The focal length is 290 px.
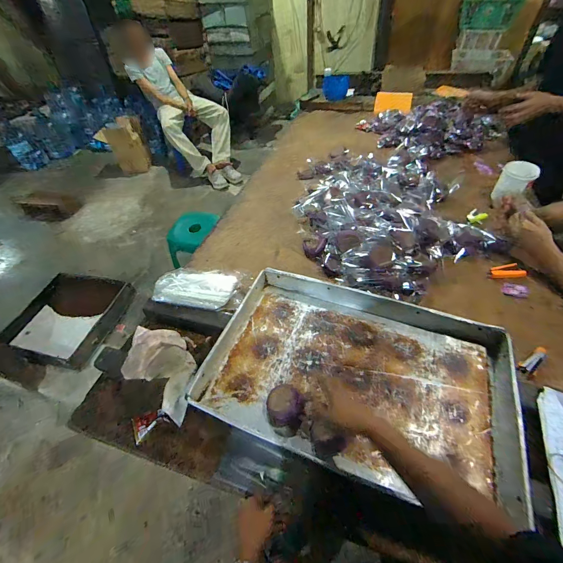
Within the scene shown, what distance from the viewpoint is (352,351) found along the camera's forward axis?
0.712 meters

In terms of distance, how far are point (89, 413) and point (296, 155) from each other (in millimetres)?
1360

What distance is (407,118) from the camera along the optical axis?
1530 mm

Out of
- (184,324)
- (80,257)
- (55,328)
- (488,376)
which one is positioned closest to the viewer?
(488,376)

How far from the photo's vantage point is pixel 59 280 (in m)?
1.745

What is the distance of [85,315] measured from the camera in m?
1.698

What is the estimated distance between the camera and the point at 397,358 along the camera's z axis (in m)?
0.701

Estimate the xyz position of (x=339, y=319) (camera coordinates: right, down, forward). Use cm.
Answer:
(15.6, 10.2, 78.0)

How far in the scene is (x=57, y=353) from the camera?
1457mm

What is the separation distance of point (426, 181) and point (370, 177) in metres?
0.217

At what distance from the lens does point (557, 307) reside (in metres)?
0.809

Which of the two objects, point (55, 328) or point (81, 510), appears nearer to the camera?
point (81, 510)

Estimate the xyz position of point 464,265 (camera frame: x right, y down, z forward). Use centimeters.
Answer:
(57.6, -5.1, 91.6)

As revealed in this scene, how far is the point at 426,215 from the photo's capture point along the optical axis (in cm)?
100.0

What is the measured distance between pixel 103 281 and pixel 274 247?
4.547 feet

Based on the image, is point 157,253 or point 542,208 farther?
point 157,253

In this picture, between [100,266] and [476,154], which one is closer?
[476,154]

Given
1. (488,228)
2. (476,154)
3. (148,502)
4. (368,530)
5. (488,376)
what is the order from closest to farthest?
(368,530) → (488,376) → (488,228) → (148,502) → (476,154)

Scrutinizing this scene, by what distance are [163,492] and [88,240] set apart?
1712mm

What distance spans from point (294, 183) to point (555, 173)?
118.7cm

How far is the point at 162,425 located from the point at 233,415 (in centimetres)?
16.8

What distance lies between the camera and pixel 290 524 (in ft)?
1.810

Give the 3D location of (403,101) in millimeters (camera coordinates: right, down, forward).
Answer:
(726, -1071, 1736)
